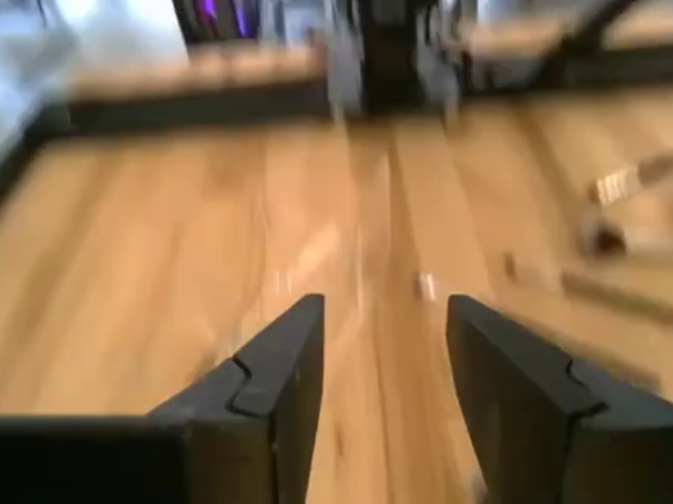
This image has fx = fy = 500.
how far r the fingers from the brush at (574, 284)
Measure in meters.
0.253

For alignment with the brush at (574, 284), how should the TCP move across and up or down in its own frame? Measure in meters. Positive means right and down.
[0.138, 0.085]

